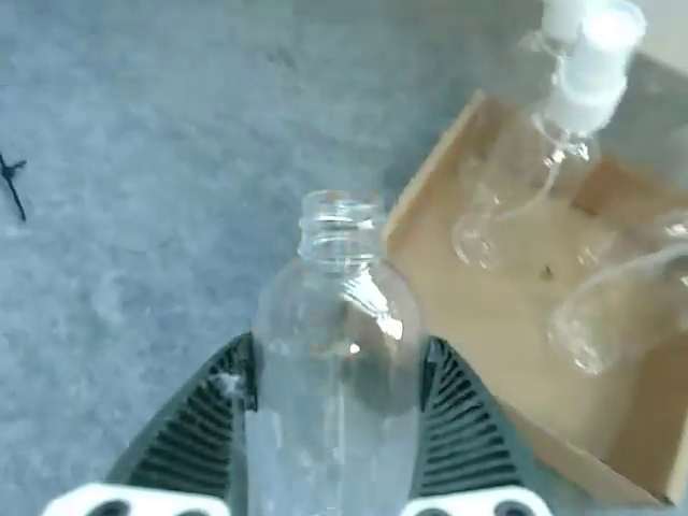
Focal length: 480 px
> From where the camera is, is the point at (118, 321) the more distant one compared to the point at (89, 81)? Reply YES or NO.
NO
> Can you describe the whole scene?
A gripper with dark ribbed fingers holds a clear, open-necked bottle above a mottled grey-blue surface. To the right is an open cardboard box with more clear bottles in or over it, and a small dark object lies at the left edge.
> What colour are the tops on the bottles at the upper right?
White
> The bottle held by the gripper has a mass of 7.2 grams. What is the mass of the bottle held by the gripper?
The bottle held by the gripper has a mass of 7.2 grams.
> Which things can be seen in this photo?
A clear bottle held in a gripper, a cardboard box, clear bottles with white tops, and a small dark object on a grey-blue surface are in view.
